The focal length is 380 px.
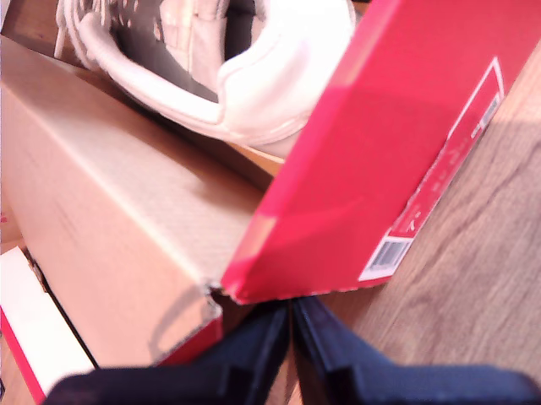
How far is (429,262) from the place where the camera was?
172 mm

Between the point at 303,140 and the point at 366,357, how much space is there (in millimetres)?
48

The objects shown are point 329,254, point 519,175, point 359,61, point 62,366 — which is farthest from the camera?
point 62,366

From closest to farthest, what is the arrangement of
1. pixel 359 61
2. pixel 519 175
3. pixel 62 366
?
pixel 359 61 < pixel 519 175 < pixel 62 366

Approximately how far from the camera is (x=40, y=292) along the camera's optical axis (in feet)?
0.990

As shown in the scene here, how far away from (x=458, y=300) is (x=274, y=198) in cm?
11.8

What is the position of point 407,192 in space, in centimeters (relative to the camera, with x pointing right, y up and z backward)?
(4.3, 0.6, -13.0)

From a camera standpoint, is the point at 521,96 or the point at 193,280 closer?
the point at 193,280

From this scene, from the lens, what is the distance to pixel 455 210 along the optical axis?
0.168m

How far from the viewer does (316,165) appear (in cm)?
8.3

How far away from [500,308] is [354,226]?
0.279 feet

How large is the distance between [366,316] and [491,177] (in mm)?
84

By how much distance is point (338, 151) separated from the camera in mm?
86

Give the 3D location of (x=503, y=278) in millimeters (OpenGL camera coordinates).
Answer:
(90, -28, -155)

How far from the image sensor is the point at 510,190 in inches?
6.20

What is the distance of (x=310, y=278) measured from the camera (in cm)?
11.0

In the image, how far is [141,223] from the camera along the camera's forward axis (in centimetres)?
10.6

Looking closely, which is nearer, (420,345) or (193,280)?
(193,280)

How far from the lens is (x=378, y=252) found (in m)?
0.140

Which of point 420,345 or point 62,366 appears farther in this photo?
point 62,366

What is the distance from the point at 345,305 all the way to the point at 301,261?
9.9 cm

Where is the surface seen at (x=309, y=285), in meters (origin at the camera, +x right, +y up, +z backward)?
(0.009, -0.022, -0.113)

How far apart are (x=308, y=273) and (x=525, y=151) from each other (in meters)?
0.112
